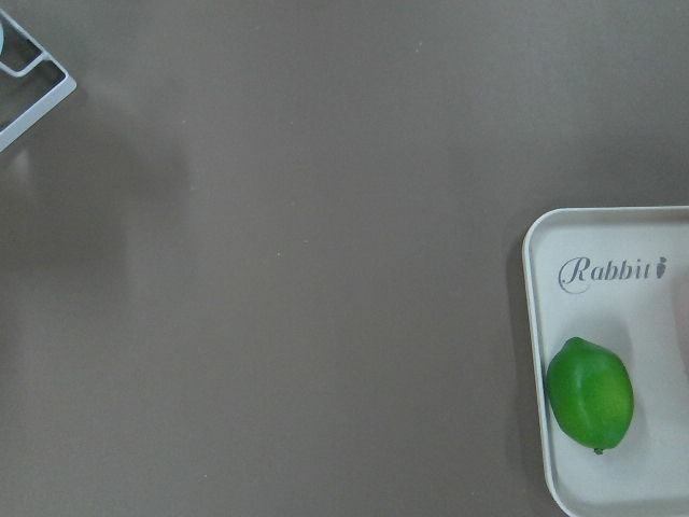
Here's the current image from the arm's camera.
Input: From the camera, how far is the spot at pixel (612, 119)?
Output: about 392 mm
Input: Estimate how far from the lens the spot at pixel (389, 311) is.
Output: about 358 mm
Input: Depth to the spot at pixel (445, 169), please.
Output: about 376 mm
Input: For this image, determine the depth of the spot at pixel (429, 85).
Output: about 383 mm
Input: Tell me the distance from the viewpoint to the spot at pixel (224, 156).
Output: about 363 mm
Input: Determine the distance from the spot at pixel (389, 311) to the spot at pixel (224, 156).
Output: about 164 mm
